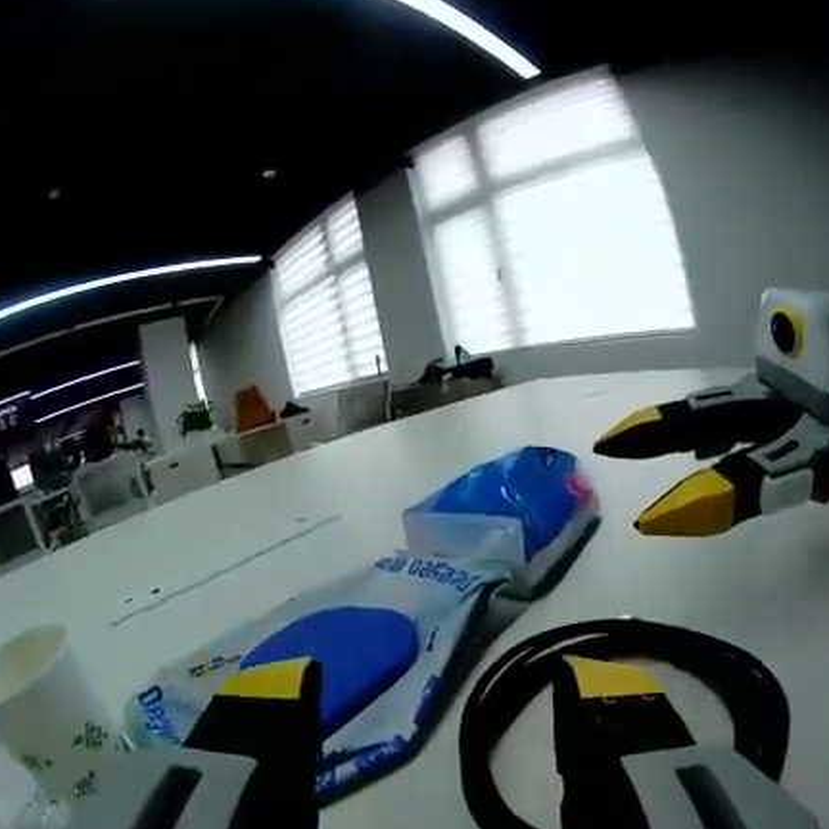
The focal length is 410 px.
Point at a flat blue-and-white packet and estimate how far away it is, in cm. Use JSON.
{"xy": [344, 649], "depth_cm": 19.7}
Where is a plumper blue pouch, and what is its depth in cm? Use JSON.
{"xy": [511, 507], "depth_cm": 24.8}
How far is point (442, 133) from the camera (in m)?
2.299
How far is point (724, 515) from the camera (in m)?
0.157
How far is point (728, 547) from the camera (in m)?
0.234
